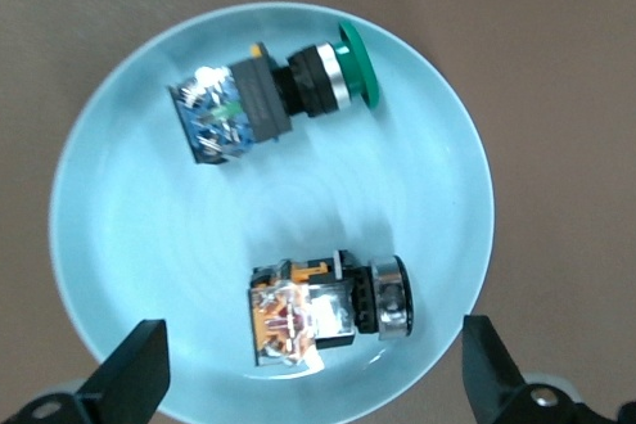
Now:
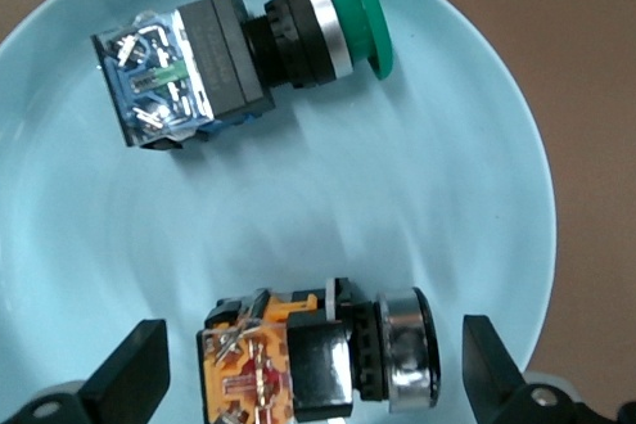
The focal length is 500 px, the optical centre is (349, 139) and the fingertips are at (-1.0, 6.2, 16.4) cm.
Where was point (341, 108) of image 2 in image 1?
[340, 128]
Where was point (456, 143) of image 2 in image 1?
[424, 151]
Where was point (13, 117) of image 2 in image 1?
[103, 142]
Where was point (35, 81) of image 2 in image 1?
[118, 115]
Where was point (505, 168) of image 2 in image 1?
[459, 170]
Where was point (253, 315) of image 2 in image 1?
[284, 277]
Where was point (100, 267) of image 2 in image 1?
[167, 246]
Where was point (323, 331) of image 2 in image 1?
[333, 287]
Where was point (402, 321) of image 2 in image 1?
[387, 279]
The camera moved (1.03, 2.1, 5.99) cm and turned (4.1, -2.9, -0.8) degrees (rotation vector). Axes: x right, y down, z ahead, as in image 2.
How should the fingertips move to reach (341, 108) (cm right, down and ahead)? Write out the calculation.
In image 1: (340, 128)
Lens distortion: small
With the camera's turn undone = (340, 128) rotated by (-4.1, 2.9, 0.8) degrees = (365, 164)
Parallax in y = 164 - 108 = 56 px
Pixels from centre = 164 - 139 = 25 px
Depth = (focal length * move down - pixels from centre * move ahead) / parallax = (500 * 2.1 - 25 * 5.99) / 56 = (1050 - 149.75) / 56 = 900.25 / 56 = 16.1 cm
Right of the camera = (x - centre x) * depth / focal length = (341 - 349) * 16.1 / 500 = -0.3 cm
Down from the camera = (y - centre y) * depth / focal length = (108 - 139) * 16.1 / 500 = -1.0 cm
From the fingertips = (right, down, depth) - fingertips = (-0.3, -1.0, 16.1) - (-1.0, 6.2, 16.4) = (0.7, -7.2, -0.3) cm
Between the fingers? no
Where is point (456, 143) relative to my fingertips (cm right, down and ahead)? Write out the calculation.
In image 1: (424, 151)
Lens distortion: small
With the camera's turn undone = (424, 151) rotated by (-4.1, 2.9, 0.8) degrees = (450, 188)
Parallax in y = 188 - 143 = 45 px
Pixels from centre = 188 - 139 = 49 px
Depth = (focal length * move down - pixels from centre * move ahead) / parallax = (500 * 2.1 - 49 * 5.99) / 45 = (1050 - 293.51) / 45 = 756.49 / 45 = 16.8 cm
Right of the camera = (x - centre x) * depth / focal length = (456 - 349) * 16.8 / 500 = 3.6 cm
Down from the camera = (y - centre y) * depth / focal length = (143 - 139) * 16.8 / 500 = 0.1 cm
From the fingertips = (right, down, depth) - fingertips = (3.6, 0.1, 16.8) - (-1.0, 6.2, 16.4) = (4.6, -6.1, 0.4) cm
Between the fingers? no
